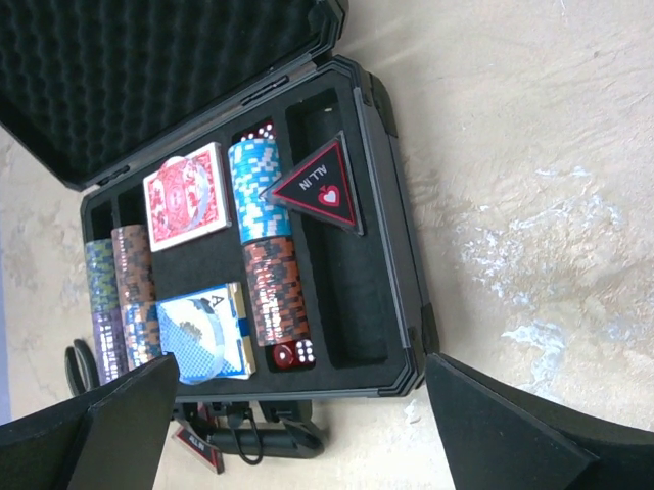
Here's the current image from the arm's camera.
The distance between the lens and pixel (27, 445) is 6.3 centimeters.
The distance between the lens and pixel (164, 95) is 35.6 centimeters.
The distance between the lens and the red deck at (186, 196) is 33.5 centimeters.
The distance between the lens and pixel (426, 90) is 29.9 centimeters.
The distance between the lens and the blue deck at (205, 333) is 31.7 centimeters.
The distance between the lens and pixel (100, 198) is 42.6 centimeters.
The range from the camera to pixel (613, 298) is 24.2 centimeters.
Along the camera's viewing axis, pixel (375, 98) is 28.2 centimeters out.
